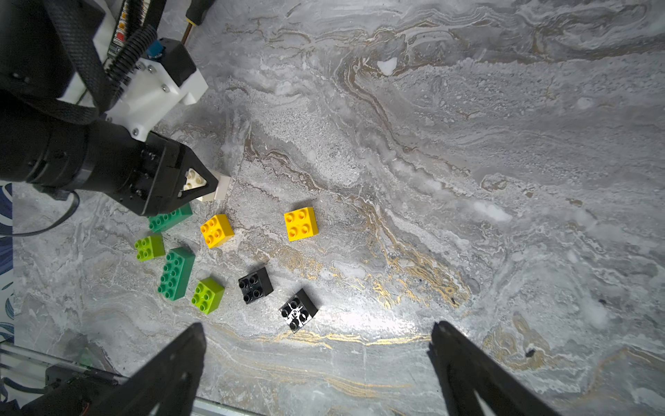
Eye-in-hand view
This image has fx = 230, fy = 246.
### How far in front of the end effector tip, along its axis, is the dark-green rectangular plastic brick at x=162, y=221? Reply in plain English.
23.1 cm ahead.

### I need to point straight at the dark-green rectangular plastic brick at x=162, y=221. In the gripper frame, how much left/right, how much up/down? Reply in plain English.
Move the gripper 23.7 cm left and 8.8 cm down.

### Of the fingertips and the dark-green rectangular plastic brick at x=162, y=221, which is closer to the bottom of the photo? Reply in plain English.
The fingertips are closer to the bottom edge than the dark-green rectangular plastic brick at x=162, y=221.

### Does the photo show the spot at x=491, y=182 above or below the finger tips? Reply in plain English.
In the photo, the spot at x=491, y=182 is above the finger tips.

